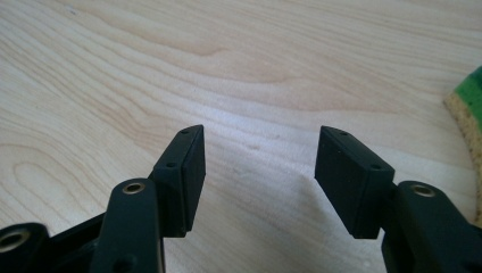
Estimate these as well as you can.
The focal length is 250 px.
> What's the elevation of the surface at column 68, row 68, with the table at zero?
about 0.0 cm
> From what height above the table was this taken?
about 11.7 cm
